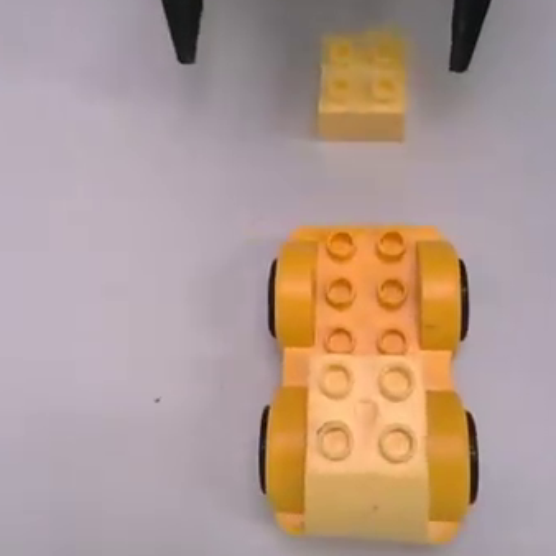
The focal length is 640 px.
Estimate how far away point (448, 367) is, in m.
0.189
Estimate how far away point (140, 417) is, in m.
0.217
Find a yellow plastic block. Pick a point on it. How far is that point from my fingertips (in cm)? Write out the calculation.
Where the fingertips would meet: pixel (277, 491), depth: about 9.5 cm
Yellow plastic block: pixel (364, 66), depth: about 23.5 cm
Ahead = object depth - fingertip depth = 23.5 - 9.5 = 14.0 cm
Right of the fingertips: about 3.3 cm
Down from the fingertips: about -10.5 cm
Straight-line distance = sqrt(ahead^2 + right^2 + down^2) = sqrt(14.0^2 + 3.3^2 + (-10.5)^2) = 17.8 cm
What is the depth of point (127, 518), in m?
0.205
